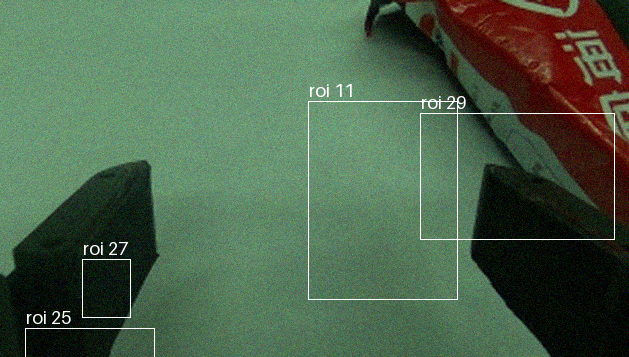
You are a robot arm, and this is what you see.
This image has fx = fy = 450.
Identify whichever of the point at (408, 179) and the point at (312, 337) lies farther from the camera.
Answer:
The point at (408, 179).
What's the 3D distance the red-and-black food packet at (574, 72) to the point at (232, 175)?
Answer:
98 millimeters.
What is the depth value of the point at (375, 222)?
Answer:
130 millimeters.
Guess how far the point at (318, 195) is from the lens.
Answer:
132 millimeters.
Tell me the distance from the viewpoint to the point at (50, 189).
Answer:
123 millimeters.
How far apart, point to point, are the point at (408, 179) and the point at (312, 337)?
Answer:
56 millimeters.
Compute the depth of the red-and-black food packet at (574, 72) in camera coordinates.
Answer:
123 millimeters.
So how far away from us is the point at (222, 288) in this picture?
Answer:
114 millimeters.
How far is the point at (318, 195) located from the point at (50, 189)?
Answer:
79 millimeters.
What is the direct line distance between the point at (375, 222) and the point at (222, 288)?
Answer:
47 millimeters.
